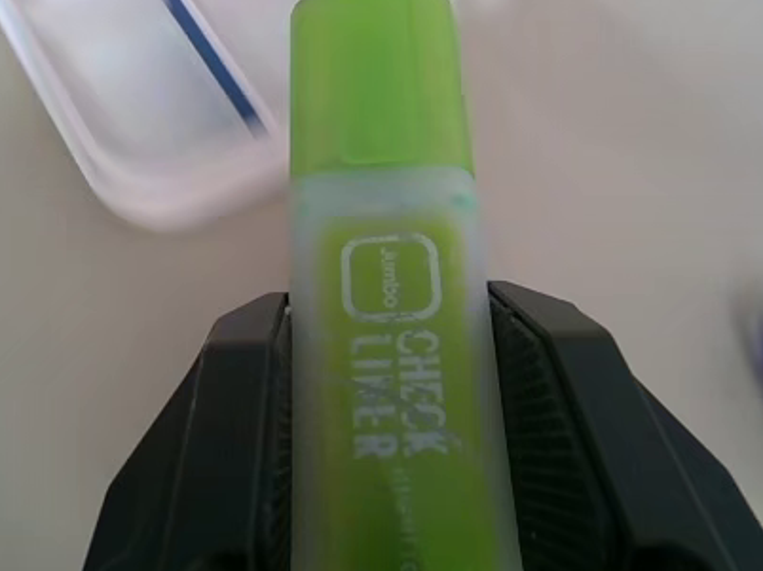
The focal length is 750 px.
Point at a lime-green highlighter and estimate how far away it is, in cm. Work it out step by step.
Position in the image: (388, 361)
Edges: (299, 342), (491, 341)
Span in pixels = sqrt((491 - 299)^2 + (342 - 341)^2) = 192 px
True span ≈ 2.2 cm
Distance = focal length * true span / span in pixels = 750 * 2.2 / 192 = 8.6 cm
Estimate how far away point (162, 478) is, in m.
0.063
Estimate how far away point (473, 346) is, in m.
0.083
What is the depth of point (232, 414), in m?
0.068
